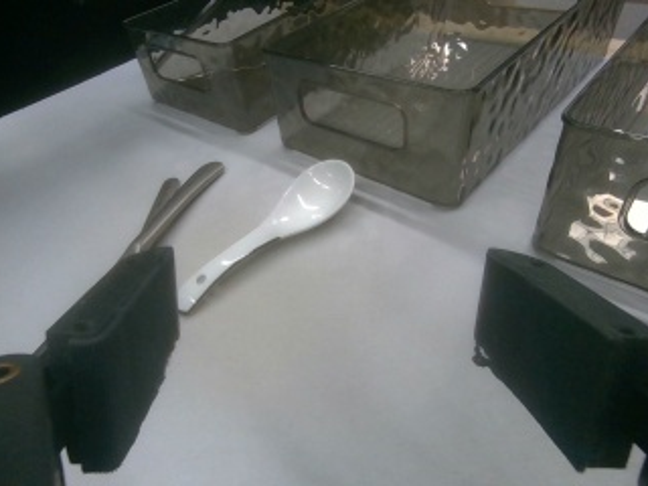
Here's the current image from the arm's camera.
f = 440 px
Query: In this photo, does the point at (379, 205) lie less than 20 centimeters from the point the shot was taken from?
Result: no
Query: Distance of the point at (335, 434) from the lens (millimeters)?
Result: Depth: 183 millimeters.
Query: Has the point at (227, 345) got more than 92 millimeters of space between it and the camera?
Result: yes
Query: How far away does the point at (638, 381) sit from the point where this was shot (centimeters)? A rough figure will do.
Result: Roughly 7 centimeters from the viewpoint.
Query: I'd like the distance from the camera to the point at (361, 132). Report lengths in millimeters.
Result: It's 281 millimeters away.
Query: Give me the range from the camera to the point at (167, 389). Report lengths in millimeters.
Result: Depth: 202 millimeters.
